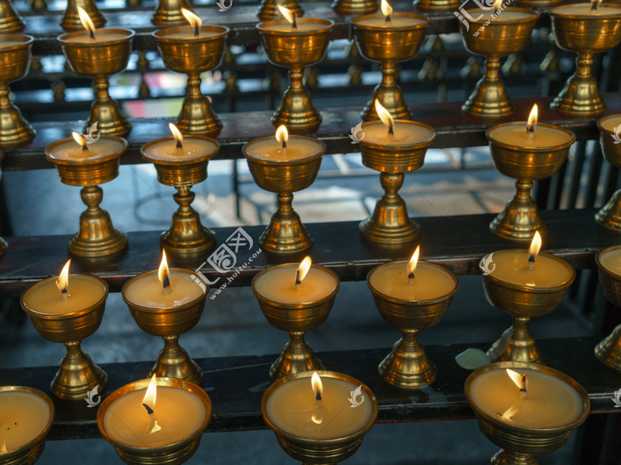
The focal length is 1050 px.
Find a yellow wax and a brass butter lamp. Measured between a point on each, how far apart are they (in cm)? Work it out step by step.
Yellow wax: at (530, 409), depth ≈ 71.5 cm
Brass butter lamp: at (525, 173), depth ≈ 81.7 cm
Offset across the image ≈ 17.2 cm
Depth offset = 81.7 − 71.5 = 10.2 cm
Straight-line distance = √(offset across the image² + depth offset²) = √(17.2² + 10.2²) = 20.0 cm
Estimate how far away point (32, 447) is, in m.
0.700
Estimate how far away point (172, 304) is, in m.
0.762
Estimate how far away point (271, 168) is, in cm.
79.9
